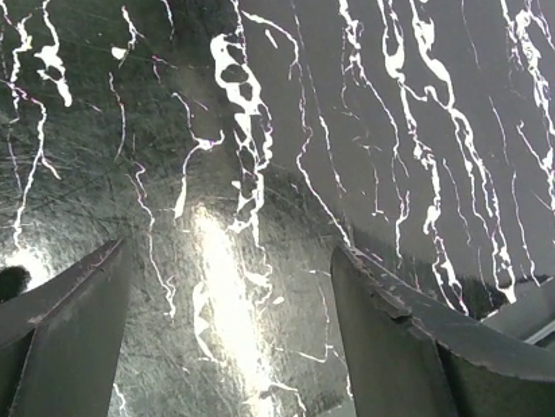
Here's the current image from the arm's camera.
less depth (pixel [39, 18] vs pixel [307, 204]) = pixel [39, 18]
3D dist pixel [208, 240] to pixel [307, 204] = 0.065m
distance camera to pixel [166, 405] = 0.224m
